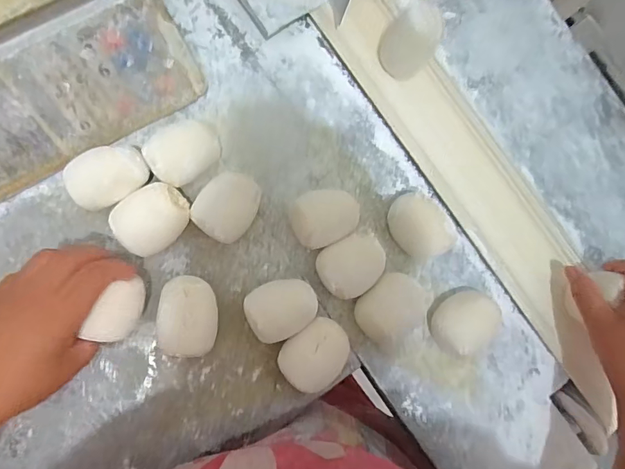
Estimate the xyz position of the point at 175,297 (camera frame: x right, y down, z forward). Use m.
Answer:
(-0.113, 0.052, 0.362)

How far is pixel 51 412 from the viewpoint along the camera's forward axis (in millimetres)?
380

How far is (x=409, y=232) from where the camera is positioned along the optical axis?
0.400 metres

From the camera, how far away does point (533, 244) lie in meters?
0.446

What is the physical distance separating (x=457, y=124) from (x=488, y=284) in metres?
0.166

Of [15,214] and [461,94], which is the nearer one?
[15,214]

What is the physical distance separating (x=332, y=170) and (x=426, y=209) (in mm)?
99

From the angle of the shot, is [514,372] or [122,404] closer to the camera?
[122,404]

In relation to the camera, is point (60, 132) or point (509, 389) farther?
point (509, 389)

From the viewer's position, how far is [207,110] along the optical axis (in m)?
0.420

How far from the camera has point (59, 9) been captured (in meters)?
0.336

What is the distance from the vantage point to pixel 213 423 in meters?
0.397

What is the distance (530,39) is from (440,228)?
25.5 cm

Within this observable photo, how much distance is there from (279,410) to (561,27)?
0.497m

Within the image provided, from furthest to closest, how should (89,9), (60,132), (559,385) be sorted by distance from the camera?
(559,385) → (60,132) → (89,9)

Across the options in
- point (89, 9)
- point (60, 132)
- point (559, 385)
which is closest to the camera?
point (89, 9)

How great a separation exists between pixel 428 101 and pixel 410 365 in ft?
0.874

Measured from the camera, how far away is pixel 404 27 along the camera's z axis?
0.398 metres

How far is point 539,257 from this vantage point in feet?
1.462

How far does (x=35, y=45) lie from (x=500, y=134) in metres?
0.428

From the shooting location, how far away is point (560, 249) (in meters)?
0.447

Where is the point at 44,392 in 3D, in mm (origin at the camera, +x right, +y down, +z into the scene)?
(-189, 112, 310)

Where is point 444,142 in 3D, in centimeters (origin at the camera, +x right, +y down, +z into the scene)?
(13.6, -9.4, 45.3)
